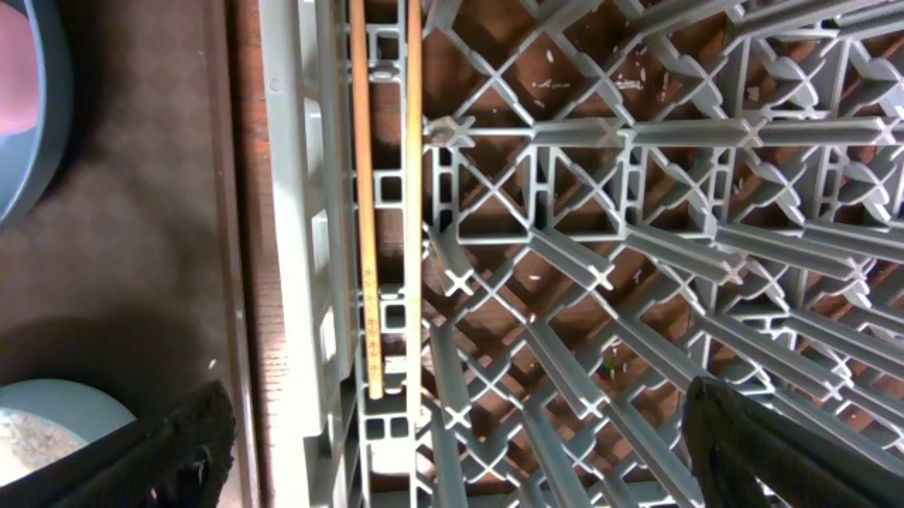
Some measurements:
* **fingertip offset to the pink cup:** 19.2 cm to the left, then 5.2 cm up, then 14.4 cm forward
* **finger-to-blue plate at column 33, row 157 gap:** 19.3 cm
